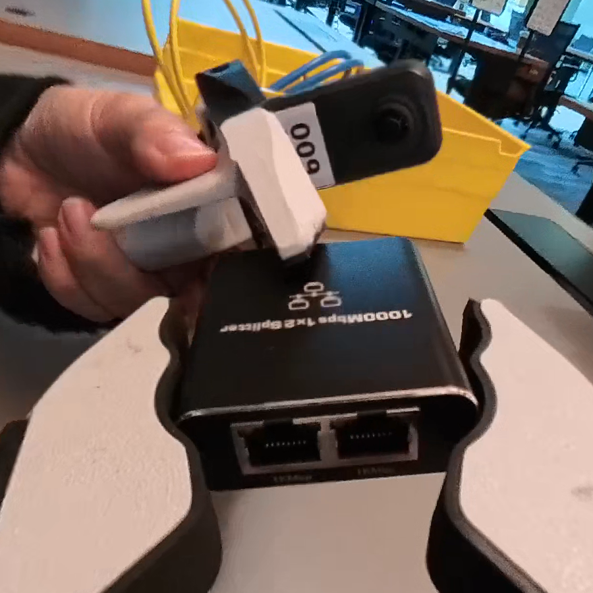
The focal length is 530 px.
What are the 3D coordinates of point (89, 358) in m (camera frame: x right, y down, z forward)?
(-0.040, 0.013, 0.106)

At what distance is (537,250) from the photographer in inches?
21.62

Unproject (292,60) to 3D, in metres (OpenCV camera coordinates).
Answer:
(-0.001, -0.238, 0.574)

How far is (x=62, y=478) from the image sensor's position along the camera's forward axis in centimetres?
7.8

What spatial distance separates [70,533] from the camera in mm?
70

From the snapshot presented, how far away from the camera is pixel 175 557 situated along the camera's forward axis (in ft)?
0.221

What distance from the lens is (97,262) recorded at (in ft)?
0.644

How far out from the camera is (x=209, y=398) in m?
0.092

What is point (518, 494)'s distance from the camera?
0.236 feet

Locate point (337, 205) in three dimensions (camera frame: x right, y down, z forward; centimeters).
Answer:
(3.6, -7.3, 45.2)

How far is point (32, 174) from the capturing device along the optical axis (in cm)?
22.5

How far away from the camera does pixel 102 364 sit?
0.103 metres
